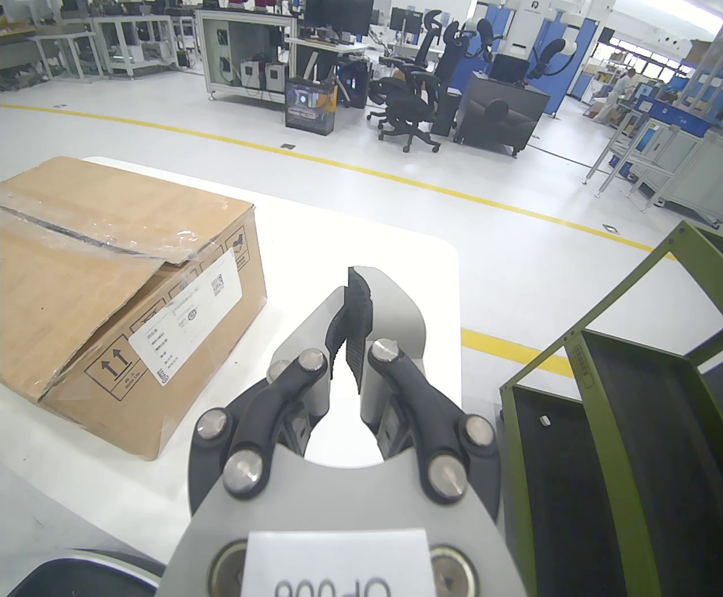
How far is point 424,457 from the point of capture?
0.198ft

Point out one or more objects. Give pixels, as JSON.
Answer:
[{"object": "box", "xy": [107, 265]}, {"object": "green rack", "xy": [621, 394]}]

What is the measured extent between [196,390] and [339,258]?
26.7cm

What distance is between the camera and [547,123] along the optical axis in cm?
339.2

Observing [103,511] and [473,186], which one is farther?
[473,186]

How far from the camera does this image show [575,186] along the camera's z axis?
225.6 centimetres

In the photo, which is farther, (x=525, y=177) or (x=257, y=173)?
(x=525, y=177)

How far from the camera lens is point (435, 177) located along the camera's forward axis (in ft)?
6.639

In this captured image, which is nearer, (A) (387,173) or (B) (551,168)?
(A) (387,173)

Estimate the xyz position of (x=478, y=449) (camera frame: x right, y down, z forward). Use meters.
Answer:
(0.031, 0.040, 0.065)

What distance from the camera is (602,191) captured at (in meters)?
2.264

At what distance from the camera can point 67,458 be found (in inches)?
9.13

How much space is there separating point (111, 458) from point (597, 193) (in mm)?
3292

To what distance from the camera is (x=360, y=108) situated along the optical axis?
2.823 metres

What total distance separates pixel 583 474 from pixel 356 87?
129.40 inches

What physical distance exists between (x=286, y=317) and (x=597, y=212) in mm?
2697

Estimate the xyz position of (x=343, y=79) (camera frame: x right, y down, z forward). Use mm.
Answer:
(-95, -2096, 2647)

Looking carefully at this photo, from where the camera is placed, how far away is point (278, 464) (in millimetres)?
60
